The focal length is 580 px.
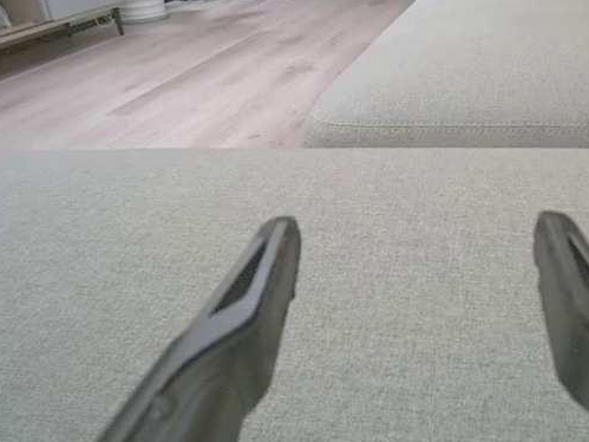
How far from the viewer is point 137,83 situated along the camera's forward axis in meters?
2.239

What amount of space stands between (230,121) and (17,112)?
79.8cm

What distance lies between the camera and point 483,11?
3.076 ft

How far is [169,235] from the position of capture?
0.373 metres

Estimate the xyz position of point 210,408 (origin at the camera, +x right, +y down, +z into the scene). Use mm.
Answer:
(-10, 22, 74)

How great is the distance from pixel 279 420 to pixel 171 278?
122 mm

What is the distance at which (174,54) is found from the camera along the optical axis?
2.615 metres

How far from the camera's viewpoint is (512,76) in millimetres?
645

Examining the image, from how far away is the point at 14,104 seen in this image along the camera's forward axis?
7.200 ft

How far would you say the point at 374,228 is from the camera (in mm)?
340

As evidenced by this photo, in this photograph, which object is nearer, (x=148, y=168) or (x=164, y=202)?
(x=164, y=202)

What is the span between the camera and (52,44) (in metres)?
3.092

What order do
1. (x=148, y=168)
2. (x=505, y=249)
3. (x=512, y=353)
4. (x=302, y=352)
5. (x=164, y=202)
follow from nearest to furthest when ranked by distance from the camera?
(x=512, y=353)
(x=302, y=352)
(x=505, y=249)
(x=164, y=202)
(x=148, y=168)

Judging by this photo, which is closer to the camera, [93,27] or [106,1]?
[106,1]

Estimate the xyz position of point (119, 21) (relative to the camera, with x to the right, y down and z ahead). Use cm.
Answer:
(-88.1, -102.6, 313.8)

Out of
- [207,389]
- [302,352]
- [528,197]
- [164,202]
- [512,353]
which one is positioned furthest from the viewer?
[164,202]

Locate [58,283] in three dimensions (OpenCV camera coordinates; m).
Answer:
(-0.127, 0.033, 0.350)

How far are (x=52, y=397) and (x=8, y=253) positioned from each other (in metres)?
0.147

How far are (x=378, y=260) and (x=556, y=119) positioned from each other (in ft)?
1.214

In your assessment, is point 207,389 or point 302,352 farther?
point 302,352

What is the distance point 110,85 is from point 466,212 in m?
2.115

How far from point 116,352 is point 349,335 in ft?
0.352

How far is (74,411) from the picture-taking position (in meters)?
0.264
